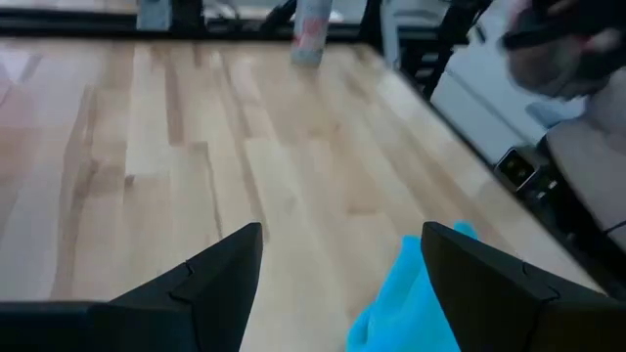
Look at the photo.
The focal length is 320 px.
For my depth test, please say which of point (523, 222) and point (446, 92) is the farther object.
1) point (523, 222)
2) point (446, 92)
2) point (446, 92)
I'm wondering how far point (147, 130) is from point (125, 119).
1) 17 millimeters
2) 35 millimeters
3) 72 millimeters
4) 8 millimeters
2) 35 millimeters
Is the distance from the camera to point (65, 268) smaller than the distance from the camera to point (125, 119)?
1) Yes
2) No
1) Yes
Along the viewing direction, how far away is point (147, 130)?
1) 229 millimeters
2) 384 millimeters
3) 646 millimeters
4) 1085 millimeters
2) 384 millimeters
